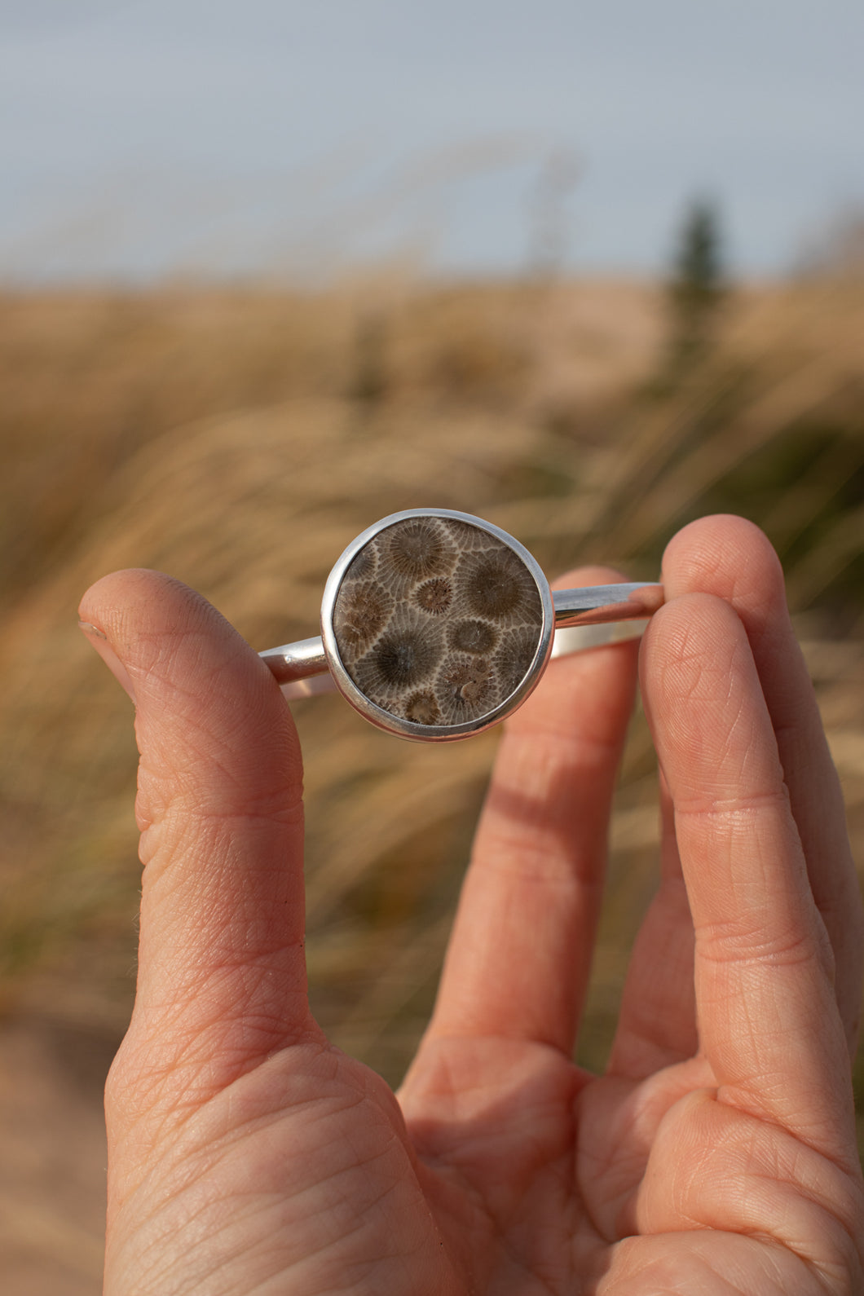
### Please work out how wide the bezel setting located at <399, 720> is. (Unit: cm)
roughly 2.8 cm

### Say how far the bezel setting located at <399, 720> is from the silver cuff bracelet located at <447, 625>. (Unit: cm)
roughly 1.3 cm

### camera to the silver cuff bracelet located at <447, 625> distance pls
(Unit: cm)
roughly 15.6 cm

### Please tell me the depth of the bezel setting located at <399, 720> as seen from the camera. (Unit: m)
roughly 0.155 m

